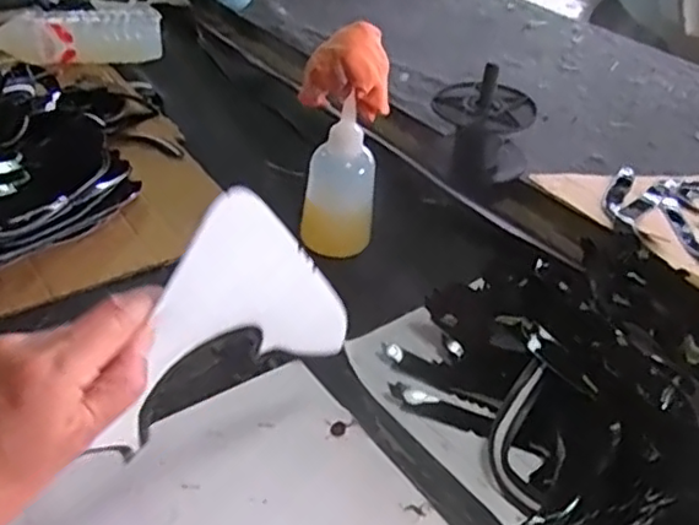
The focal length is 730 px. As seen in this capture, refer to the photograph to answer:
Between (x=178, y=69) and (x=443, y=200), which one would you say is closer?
(x=443, y=200)

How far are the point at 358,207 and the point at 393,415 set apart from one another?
0.722ft

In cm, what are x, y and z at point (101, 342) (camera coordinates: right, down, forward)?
(-10.3, 3.3, 30.2)

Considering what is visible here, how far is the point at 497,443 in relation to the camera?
492 millimetres

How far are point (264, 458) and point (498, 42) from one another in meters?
0.952

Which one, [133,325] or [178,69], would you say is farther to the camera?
[178,69]

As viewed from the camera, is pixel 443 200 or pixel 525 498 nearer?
pixel 525 498

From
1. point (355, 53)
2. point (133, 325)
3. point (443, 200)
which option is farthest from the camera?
point (443, 200)

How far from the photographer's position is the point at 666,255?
0.575m

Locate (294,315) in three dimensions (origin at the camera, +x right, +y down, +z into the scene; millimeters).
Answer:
(-33, 32, 435)

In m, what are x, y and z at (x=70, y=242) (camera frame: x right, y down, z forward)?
(-0.248, -0.018, 0.646)

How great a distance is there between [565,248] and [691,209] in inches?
6.47

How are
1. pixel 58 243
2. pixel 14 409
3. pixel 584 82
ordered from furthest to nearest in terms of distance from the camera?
pixel 584 82 → pixel 58 243 → pixel 14 409

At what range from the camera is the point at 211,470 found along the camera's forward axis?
1.558ft

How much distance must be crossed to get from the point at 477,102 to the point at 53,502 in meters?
0.483

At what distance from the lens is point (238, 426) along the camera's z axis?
508 mm

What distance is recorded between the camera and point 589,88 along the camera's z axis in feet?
3.563

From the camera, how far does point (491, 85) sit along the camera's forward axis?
2.187ft

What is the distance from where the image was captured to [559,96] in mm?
1050

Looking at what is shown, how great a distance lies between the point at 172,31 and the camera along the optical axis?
1.110 meters

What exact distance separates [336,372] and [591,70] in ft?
2.697

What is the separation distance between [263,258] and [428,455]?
20.5cm

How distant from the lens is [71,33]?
96.3 centimetres
